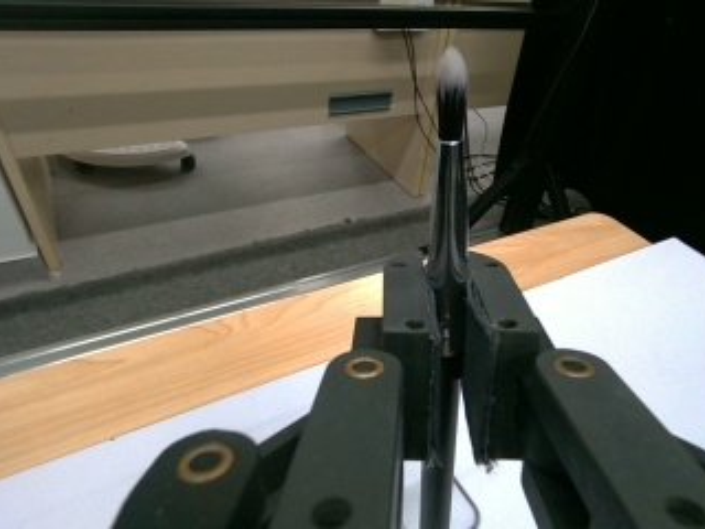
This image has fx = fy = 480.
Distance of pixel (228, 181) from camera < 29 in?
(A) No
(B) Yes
A

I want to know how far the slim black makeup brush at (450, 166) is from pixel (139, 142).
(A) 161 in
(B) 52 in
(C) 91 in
B

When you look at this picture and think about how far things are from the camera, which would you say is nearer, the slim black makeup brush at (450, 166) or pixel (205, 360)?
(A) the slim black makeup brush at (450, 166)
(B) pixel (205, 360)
A

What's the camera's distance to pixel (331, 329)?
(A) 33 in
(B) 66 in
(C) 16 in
C

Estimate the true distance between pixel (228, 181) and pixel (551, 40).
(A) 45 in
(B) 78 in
A

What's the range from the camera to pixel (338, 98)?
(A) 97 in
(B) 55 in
B

